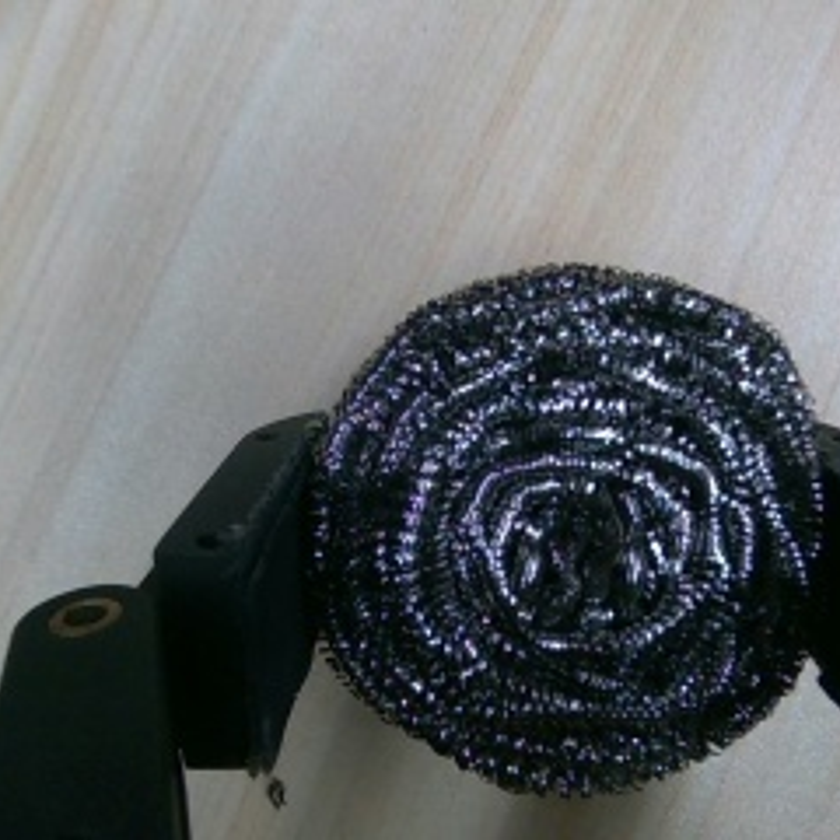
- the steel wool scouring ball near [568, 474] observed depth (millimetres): 77
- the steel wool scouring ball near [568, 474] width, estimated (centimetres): 5.4
